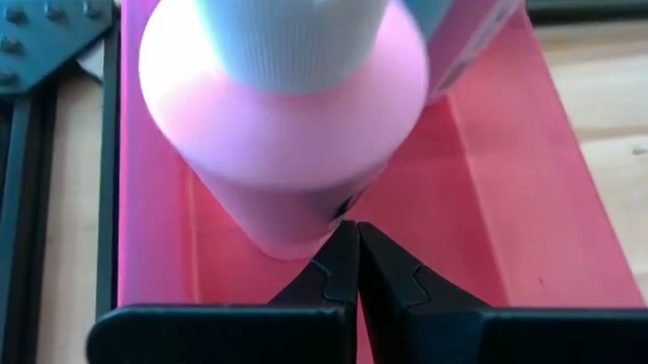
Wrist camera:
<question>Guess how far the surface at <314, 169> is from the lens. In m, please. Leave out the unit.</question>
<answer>0.064</answer>
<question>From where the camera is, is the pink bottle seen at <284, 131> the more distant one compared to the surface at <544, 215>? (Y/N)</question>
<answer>N</answer>
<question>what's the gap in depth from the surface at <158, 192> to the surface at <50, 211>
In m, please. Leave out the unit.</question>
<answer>0.028</answer>
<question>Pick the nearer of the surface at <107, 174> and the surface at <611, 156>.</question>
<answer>surface at <107, 174></answer>
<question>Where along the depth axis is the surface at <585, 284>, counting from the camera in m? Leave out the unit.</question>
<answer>0.141</answer>
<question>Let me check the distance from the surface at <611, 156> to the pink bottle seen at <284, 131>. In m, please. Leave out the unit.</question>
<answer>0.255</answer>
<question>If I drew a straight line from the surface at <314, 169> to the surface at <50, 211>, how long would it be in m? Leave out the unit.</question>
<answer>0.180</answer>
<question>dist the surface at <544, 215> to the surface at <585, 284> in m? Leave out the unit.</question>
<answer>0.034</answer>
